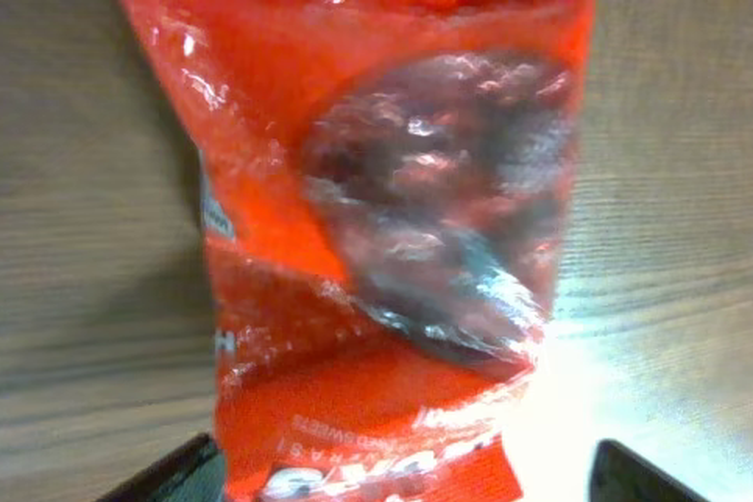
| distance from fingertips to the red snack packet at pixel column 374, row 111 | 0.08 m |
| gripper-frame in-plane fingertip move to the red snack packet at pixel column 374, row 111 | 0.01 m to the left, 0.06 m up |
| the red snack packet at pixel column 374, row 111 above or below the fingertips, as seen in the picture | above |
